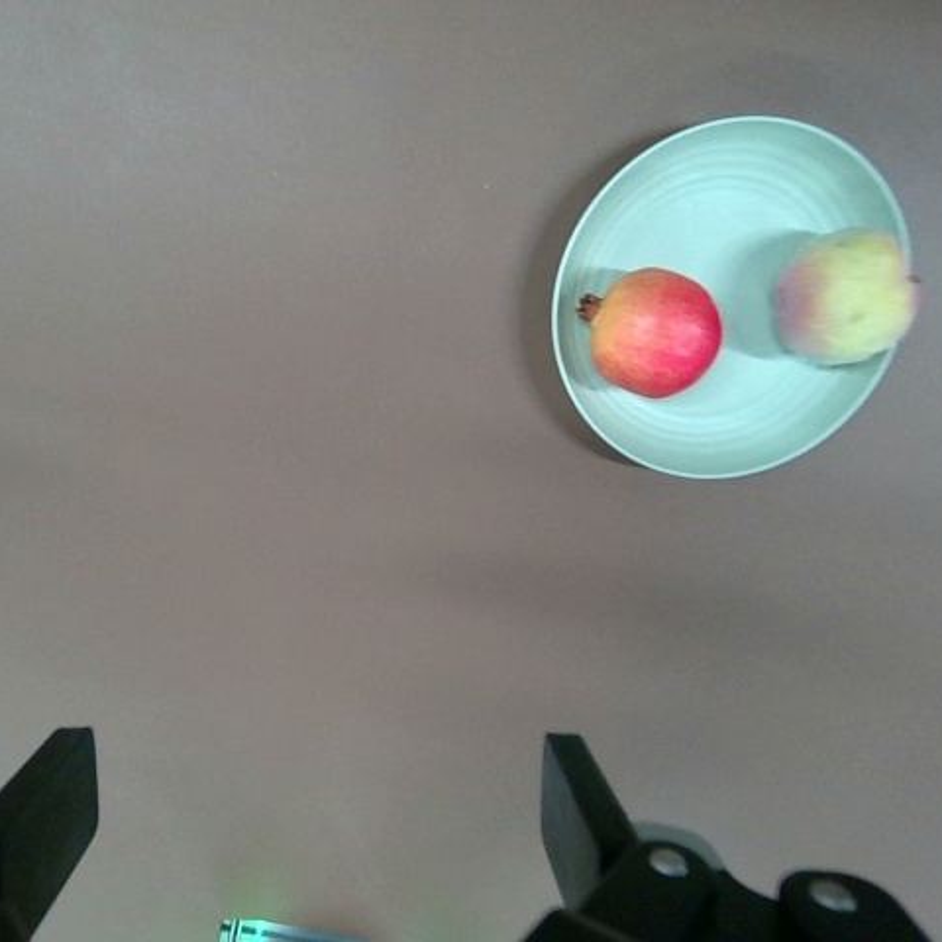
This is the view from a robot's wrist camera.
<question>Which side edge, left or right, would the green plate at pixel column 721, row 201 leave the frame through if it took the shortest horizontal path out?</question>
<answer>right</answer>
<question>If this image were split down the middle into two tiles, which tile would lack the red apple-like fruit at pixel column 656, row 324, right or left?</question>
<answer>left</answer>
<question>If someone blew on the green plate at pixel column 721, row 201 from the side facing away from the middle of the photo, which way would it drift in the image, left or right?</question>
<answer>left</answer>
